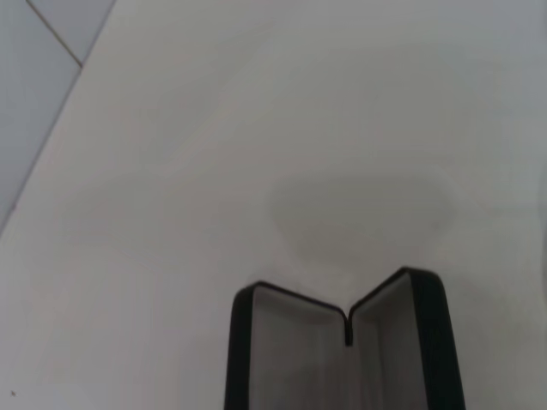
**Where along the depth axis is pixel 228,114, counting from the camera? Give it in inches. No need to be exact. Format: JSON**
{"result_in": 15}

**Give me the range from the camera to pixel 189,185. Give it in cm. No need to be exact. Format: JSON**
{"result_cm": 35}

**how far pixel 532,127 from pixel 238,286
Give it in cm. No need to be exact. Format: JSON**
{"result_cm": 19}

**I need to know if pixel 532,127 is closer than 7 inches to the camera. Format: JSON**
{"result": false}

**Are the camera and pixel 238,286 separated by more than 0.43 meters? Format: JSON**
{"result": false}

